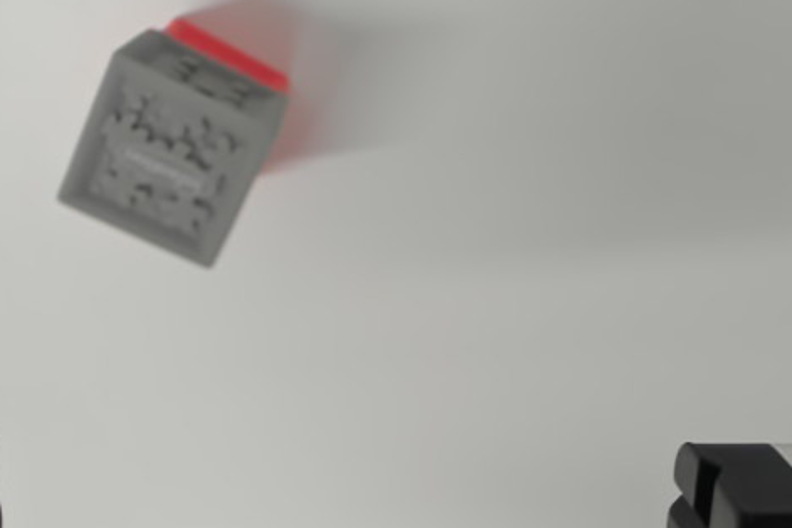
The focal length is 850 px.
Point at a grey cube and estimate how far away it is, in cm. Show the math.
Pixel: (179, 137)
Endpoints: (93, 108), (253, 182)
Apparent size = √((253 − 93)² + (182 − 108)²) = 176 px
Actual size ≈ 5.5 cm
Distance from the camera = focal length × actual size / apparent size = 850 × 5.5 / 176 = 26.6 cm
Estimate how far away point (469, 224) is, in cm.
39.3
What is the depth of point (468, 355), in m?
0.418
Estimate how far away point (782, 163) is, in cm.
38.2
